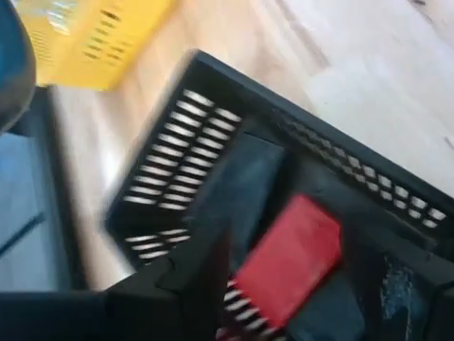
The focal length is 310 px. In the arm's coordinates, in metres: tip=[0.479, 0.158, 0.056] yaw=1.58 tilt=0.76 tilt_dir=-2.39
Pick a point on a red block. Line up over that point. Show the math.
Red block: at (295, 255)
Spot straight below the gripper: (331, 227)
Error right in the picture ~ -0.019 m
Error up in the picture ~ -0.013 m
Picture right, in the arm's axes = (cos(yaw), sin(yaw)) = (cos(1.58), sin(1.58)) = (-0.009, 1.000)
Picture up, in the arm's axes = (-sin(yaw), cos(yaw)) = (-1.000, -0.009)
Move = error right * picture right + error up * picture up = -0.019 * (-0.009, 1.000) + (-0.013) * (-1.000, -0.009) = (0.013, -0.019) m
New position = tip + move = (0.479, 0.158) + (0.013, -0.019) = (0.492, 0.139) m
Distance to move = sqrt(0.013**2 + (-0.019)**2) = 0.023 m
Lined up before moving (within 0.02 m)? 0.023 >= 0.02, so no
